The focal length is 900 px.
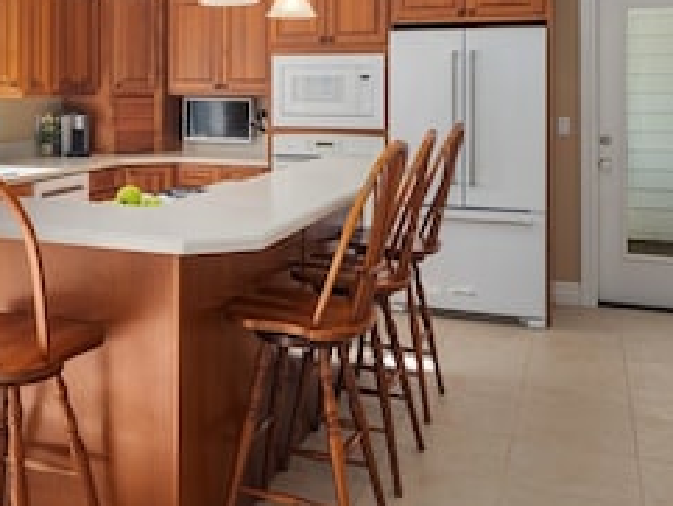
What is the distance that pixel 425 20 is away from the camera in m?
5.58

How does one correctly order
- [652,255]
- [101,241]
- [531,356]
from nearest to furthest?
[101,241]
[531,356]
[652,255]

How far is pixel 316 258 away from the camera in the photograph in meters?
3.55

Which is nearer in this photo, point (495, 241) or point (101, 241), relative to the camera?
point (101, 241)

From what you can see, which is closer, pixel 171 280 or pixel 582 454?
pixel 171 280

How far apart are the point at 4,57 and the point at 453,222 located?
9.88ft

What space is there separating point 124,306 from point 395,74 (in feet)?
11.4

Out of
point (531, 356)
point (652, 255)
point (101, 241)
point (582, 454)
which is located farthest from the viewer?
point (652, 255)

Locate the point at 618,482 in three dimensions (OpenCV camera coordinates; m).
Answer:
(0.97, 0.79, 3.63)

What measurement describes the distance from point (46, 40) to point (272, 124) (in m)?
1.61

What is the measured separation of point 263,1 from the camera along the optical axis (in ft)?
19.9

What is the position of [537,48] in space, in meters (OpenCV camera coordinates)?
(1.13, -1.20, 5.43)

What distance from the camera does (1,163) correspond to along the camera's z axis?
5615 mm

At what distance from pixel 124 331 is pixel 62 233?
34 centimetres

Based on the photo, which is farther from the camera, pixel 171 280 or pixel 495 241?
pixel 495 241

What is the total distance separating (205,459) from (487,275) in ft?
10.8

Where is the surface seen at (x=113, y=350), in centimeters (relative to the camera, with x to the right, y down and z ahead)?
(-65, 28, 255)

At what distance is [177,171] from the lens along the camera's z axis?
20.3ft

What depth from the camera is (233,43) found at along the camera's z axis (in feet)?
20.6

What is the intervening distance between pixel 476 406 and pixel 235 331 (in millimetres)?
1722

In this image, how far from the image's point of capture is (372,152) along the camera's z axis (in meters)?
5.70

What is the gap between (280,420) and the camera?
3.43 metres

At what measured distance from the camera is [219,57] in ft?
20.8
